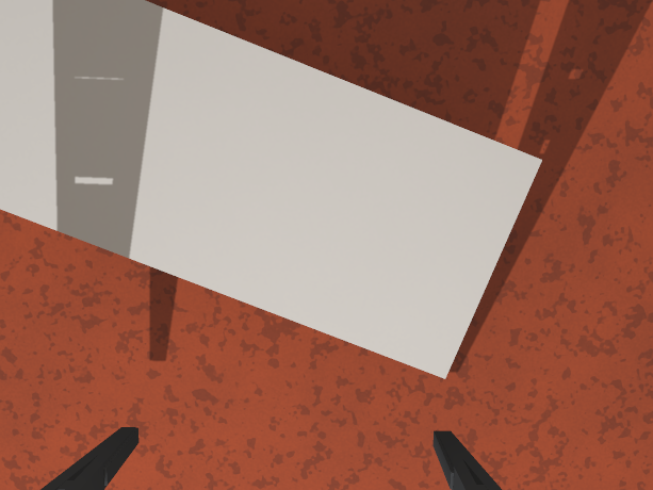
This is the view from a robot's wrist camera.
What's the z-distance of the block near (246,170) from the camera, in centimetres? Round it. Answer: 8cm.
I want to know how far the surface at (622,37) is from the camera. In centimetres, please. Round it. Answer: 11cm.
In this image, is the surface at (281,7) over 7cm away from the camera? Return a boolean. Answer: True
How far from the block near (246,170) is the surface at (281,7), in centimetres? Round it. Answer: 5cm.
How far is the surface at (541,245) from me, looking through this camera, in centimetres? Round it. Answer: 12cm.
Which lies at a shorter distance from the camera: the surface at (585,319) or the surface at (377,146)? Answer: The surface at (377,146).
So how far is the surface at (622,37) from the surface at (639,206), in centimetres? Round it. Answer: 4cm.
